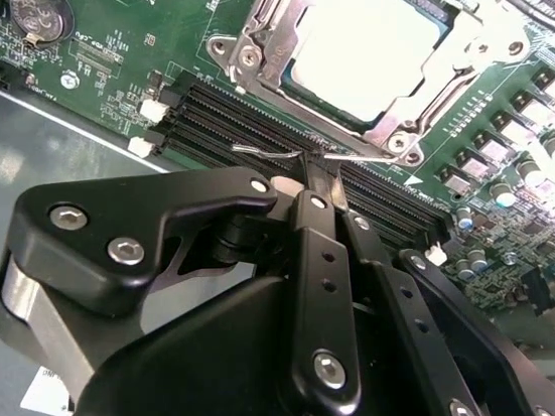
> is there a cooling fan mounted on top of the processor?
no, nothing on it
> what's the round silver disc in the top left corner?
a coin cell battery
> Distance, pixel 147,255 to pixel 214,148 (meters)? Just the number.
0.111
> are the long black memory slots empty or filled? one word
empty
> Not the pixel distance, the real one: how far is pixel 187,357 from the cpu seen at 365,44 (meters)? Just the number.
0.119
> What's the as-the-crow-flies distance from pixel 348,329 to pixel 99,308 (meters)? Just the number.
0.046
